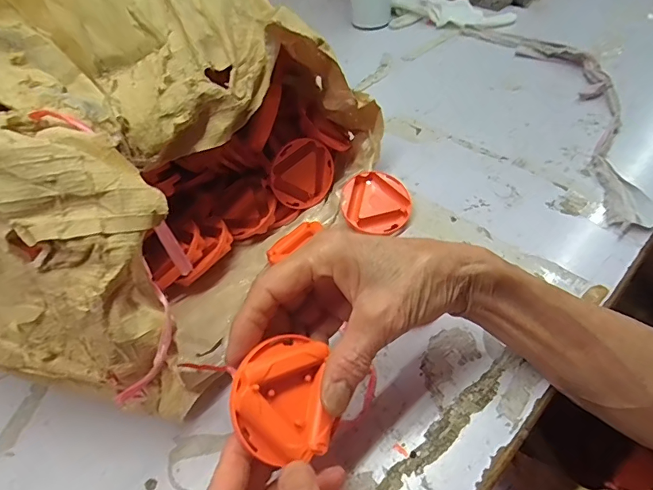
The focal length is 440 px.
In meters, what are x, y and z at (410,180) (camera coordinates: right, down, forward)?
(0.087, -0.067, 0.448)

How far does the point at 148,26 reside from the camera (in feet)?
1.02

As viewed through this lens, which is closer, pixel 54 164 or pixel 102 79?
pixel 54 164

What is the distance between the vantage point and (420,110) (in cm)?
53.1

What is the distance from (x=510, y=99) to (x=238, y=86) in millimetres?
367

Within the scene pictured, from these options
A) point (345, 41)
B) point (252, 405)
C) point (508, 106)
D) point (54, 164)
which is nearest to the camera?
point (54, 164)

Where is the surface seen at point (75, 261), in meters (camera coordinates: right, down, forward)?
(-0.108, 0.007, 0.199)

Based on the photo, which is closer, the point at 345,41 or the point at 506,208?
the point at 506,208

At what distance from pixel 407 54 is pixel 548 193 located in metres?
0.34

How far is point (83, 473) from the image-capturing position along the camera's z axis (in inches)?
11.28

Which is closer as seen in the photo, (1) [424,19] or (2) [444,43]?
(2) [444,43]

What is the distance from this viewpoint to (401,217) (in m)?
0.40

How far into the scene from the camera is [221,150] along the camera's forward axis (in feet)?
1.32

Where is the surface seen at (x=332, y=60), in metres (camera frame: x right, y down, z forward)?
(0.006, -0.142, 0.338)

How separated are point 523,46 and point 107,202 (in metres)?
0.61

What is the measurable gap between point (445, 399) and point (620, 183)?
0.27 m

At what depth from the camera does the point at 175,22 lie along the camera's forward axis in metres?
0.32

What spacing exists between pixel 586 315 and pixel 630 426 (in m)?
0.08

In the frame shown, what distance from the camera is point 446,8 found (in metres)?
0.69

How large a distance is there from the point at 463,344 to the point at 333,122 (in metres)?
0.25

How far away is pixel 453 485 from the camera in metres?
0.25

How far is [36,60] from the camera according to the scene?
29.9 cm

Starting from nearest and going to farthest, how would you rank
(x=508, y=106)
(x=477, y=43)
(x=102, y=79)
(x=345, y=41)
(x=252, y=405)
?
(x=252, y=405), (x=102, y=79), (x=508, y=106), (x=477, y=43), (x=345, y=41)
